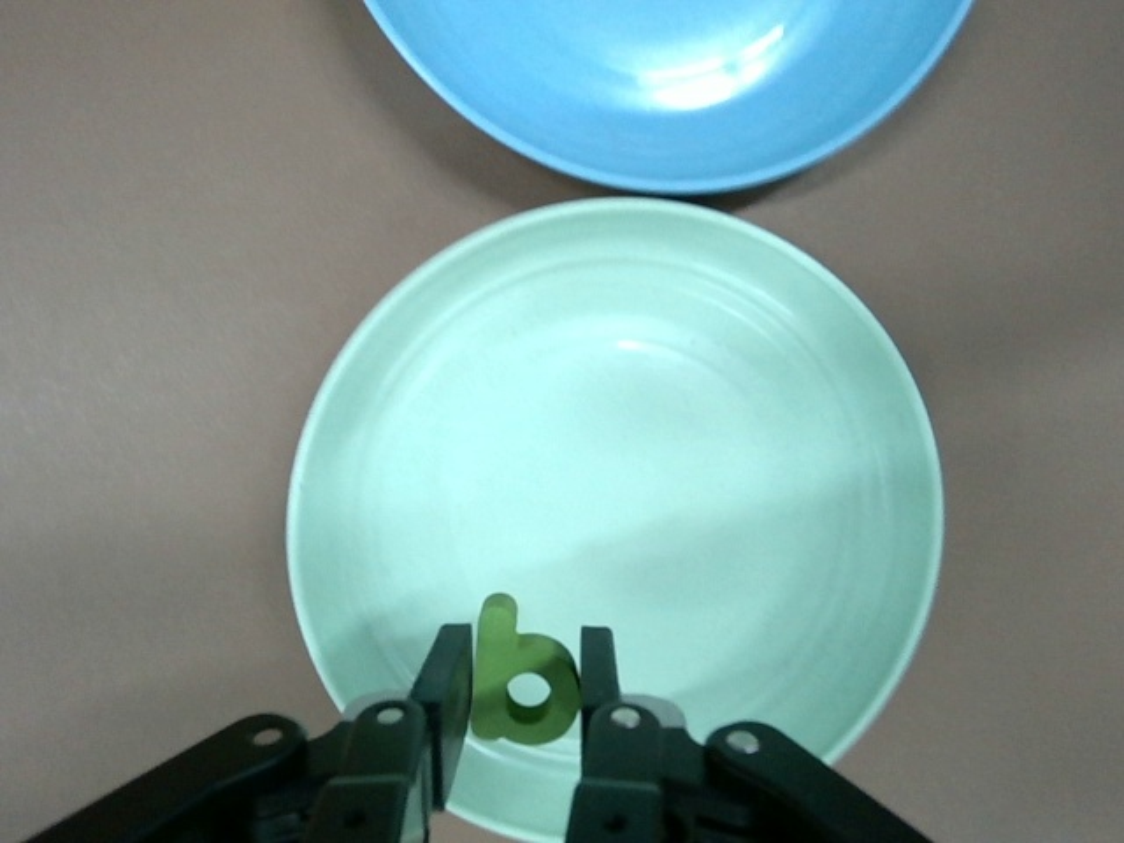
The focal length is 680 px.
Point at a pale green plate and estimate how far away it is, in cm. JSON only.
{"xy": [622, 413], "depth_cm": 21.6}
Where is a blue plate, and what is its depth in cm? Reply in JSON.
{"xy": [634, 95], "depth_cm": 20.4}
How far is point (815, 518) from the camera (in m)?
0.221
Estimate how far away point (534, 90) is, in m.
0.200
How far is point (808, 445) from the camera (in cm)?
21.8
